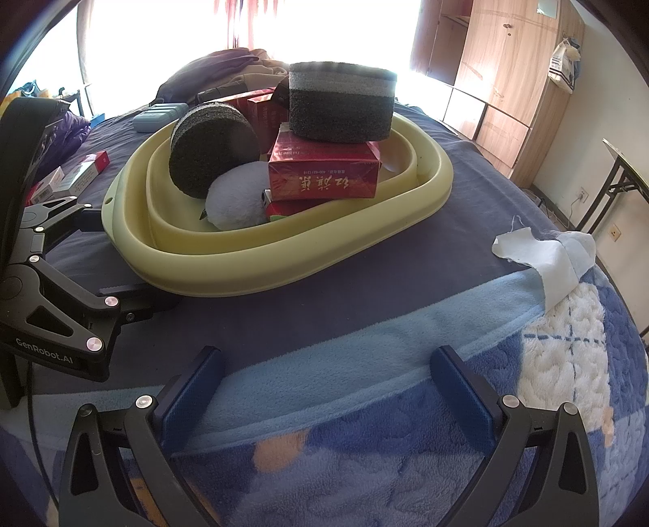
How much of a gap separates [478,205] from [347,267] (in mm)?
148

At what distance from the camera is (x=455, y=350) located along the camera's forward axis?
110 mm

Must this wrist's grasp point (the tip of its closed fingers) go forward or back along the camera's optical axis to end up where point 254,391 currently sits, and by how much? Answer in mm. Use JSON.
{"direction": "back", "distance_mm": 32}

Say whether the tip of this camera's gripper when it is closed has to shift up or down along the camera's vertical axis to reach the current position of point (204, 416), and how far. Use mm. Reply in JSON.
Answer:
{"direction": "down", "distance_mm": 25}

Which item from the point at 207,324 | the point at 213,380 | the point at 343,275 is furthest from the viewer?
the point at 343,275

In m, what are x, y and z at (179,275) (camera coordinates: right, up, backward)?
(-0.066, -0.001, -0.100)

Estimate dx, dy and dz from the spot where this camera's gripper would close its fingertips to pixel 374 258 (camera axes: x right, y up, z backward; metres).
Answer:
(0.027, 0.045, -0.019)

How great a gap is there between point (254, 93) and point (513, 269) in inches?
10.91

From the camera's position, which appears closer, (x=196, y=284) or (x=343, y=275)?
(x=196, y=284)

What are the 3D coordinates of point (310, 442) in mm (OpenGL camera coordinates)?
(-6, -67, -84)

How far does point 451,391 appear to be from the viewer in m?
0.085

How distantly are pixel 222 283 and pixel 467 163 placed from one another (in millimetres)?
294

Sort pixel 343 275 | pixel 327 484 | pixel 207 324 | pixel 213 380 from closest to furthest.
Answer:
1. pixel 327 484
2. pixel 213 380
3. pixel 207 324
4. pixel 343 275

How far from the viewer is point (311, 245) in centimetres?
10.9

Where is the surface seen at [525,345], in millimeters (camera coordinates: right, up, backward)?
(112, -41, -105)

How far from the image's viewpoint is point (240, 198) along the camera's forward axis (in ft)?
0.462

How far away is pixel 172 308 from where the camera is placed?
0.121m

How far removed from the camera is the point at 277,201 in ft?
0.442

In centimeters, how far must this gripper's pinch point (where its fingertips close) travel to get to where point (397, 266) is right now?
5.9

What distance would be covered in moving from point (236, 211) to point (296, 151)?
0.162 feet

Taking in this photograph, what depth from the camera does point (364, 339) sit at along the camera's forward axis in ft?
0.378

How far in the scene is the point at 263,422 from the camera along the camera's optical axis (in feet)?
0.288

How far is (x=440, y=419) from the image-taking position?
3.47 inches

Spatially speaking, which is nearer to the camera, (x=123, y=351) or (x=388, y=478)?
(x=388, y=478)

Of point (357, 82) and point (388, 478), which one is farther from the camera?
point (357, 82)

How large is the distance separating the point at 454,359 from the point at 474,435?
3.5 centimetres

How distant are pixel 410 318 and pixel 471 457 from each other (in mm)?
77
